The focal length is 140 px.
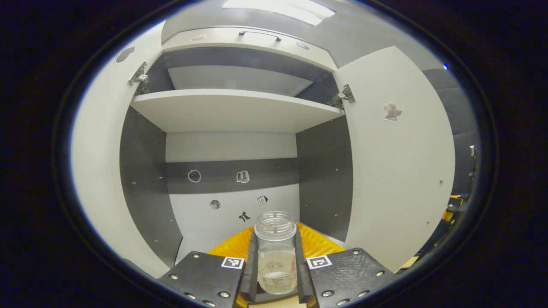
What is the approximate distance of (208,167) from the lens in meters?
0.438

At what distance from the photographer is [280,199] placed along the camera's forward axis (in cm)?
52.6

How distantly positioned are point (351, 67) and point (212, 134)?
0.519m

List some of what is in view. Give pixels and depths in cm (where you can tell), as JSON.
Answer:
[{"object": "open cabinet", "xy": [233, 111], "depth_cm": 29.6}, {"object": "clear bottle", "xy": [276, 256]}]

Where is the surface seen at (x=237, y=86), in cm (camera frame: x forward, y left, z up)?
(43.0, 13.2, 29.0)

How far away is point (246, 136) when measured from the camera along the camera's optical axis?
506 mm

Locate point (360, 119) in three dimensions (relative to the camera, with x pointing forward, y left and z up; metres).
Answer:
(0.279, -0.215, 0.105)

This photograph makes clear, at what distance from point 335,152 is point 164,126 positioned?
52.9 cm

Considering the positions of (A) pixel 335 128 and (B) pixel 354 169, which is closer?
(B) pixel 354 169

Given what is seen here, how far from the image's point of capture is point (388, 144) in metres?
0.215

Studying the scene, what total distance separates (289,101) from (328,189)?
0.325 meters

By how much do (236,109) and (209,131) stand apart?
21.2 centimetres

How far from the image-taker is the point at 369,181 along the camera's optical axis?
0.264 meters

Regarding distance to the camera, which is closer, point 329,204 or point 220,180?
point 329,204

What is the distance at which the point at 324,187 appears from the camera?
42.6 centimetres

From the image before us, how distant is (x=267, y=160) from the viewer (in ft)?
1.721

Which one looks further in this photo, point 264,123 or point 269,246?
point 264,123

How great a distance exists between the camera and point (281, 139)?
22.09 inches
